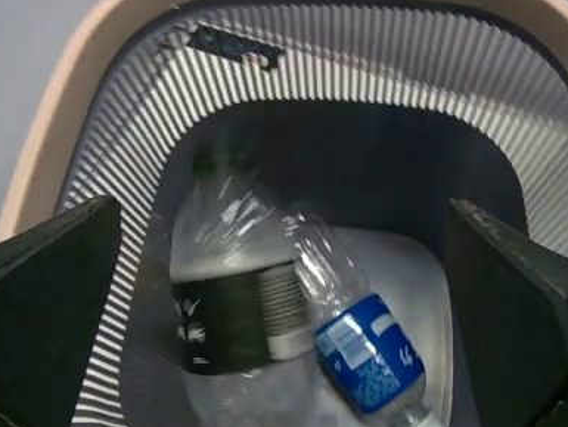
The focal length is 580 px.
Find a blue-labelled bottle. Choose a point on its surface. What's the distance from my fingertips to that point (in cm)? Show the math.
Where the fingertips would meet: at (279, 209), depth: about 14.9 cm
Blue-labelled bottle: at (368, 356), depth: about 41.7 cm
Ahead = object depth - fingertip depth = 41.7 - 14.9 = 26.8 cm
Right of the fingertips: about 5.4 cm
Down from the fingertips: about 13.6 cm
Distance = sqrt(ahead^2 + right^2 + down^2) = sqrt(26.8^2 + 5.4^2 + 13.6^2) = 30.5 cm
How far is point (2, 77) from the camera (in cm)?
50.1
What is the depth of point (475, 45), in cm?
29.4
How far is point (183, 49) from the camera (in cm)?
31.4
